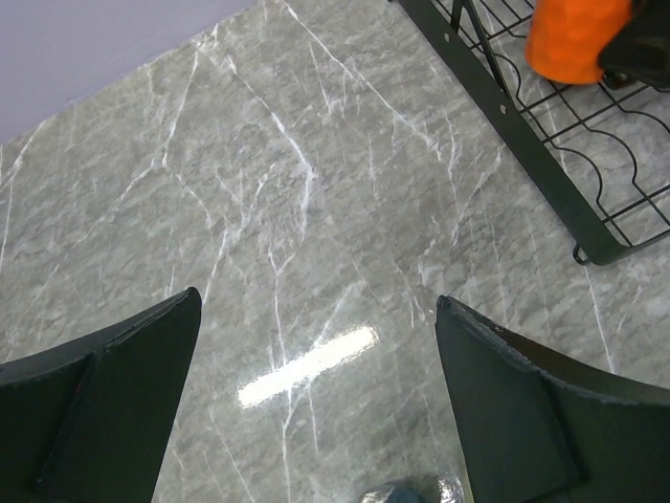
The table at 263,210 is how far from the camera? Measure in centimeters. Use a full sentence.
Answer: The distance from the camera to the table at 263,210 is 44.1 cm.
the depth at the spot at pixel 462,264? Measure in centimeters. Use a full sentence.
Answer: From the viewpoint of this photo, the spot at pixel 462,264 is 38.5 cm away.
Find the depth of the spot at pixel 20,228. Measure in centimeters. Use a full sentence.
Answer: Looking through the camera, the spot at pixel 20,228 is about 50.0 cm away.
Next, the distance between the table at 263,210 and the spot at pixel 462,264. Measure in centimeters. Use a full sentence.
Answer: In the real scene, the table at 263,210 and the spot at pixel 462,264 are separated by 21.2 cm, point to point.
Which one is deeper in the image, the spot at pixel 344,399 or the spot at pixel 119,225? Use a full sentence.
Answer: Of the spot at pixel 119,225 and the spot at pixel 344,399, the one sitting further away is the spot at pixel 119,225.
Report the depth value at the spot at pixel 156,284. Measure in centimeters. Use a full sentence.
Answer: The camera is separated from the spot at pixel 156,284 by 44.2 cm.
